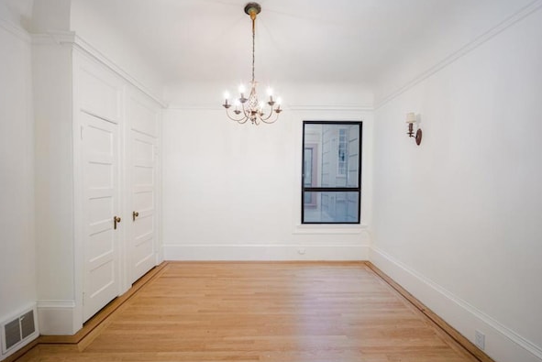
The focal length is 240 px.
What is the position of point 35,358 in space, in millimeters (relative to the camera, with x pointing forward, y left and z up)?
(1803, 1815, -1371)

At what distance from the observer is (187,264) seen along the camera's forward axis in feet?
12.6

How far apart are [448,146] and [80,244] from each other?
11.7 ft

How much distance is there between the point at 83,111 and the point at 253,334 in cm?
254

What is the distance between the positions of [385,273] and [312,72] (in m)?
3.10

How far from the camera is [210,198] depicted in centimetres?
401

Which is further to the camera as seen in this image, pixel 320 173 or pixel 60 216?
pixel 320 173

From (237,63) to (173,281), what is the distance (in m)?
3.05

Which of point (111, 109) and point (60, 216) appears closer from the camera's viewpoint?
point (60, 216)

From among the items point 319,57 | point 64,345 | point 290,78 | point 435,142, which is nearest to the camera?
point 64,345

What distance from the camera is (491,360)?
178 centimetres

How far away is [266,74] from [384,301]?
334cm

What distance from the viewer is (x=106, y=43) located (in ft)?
8.11

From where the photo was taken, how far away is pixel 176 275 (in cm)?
339

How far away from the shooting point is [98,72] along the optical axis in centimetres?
240

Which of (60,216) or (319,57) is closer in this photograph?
(60,216)

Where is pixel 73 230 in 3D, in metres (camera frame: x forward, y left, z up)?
(2.06, 1.71, -0.43)

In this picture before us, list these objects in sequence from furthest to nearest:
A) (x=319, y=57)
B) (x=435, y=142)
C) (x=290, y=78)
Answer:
(x=290, y=78) → (x=319, y=57) → (x=435, y=142)

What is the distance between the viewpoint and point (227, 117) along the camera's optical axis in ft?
13.1

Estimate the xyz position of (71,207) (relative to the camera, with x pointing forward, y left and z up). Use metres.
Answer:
(2.06, 1.72, -0.23)

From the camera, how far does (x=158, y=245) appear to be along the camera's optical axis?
3.75 meters

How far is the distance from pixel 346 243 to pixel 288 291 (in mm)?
1592

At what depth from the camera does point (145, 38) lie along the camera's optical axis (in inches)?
106
